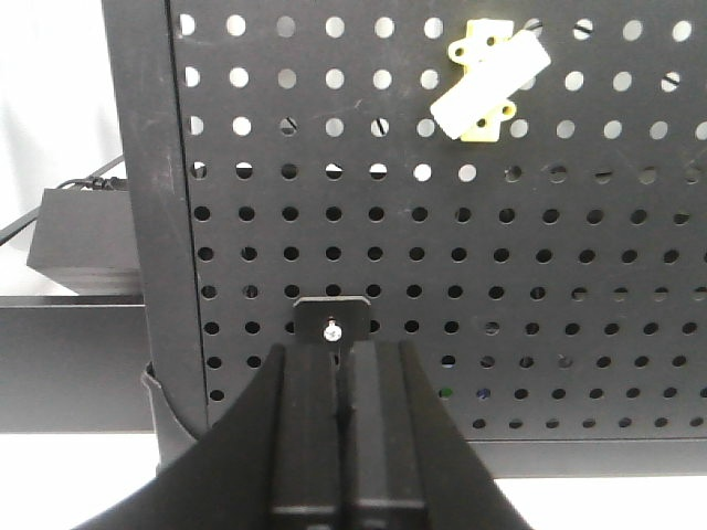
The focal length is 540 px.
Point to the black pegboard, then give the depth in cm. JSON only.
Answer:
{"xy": [574, 309], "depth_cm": 20.9}

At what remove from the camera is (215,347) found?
0.704ft

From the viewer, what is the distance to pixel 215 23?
0.171 metres

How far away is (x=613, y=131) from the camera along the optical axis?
187 mm

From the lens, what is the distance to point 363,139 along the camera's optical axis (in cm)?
18.5

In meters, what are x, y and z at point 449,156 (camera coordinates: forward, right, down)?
(0.186, 0.037, -0.029)

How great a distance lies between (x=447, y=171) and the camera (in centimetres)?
18.8

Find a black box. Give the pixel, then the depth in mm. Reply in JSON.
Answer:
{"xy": [76, 237], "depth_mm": 251}

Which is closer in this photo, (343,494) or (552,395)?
(343,494)

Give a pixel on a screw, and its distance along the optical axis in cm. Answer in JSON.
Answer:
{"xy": [333, 330], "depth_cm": 20.9}

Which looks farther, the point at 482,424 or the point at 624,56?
the point at 482,424

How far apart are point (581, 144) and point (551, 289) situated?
5.5cm

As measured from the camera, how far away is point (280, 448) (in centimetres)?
7.8

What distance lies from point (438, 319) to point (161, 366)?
0.363 ft

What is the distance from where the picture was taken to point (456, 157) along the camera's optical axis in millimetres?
186

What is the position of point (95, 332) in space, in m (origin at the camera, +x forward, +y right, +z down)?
(0.243, -0.109, 0.041)

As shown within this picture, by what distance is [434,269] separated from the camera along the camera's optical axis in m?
0.202

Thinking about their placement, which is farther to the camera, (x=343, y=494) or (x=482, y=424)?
(x=482, y=424)

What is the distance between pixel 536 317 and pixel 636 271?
40mm

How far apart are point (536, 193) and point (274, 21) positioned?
0.347 ft
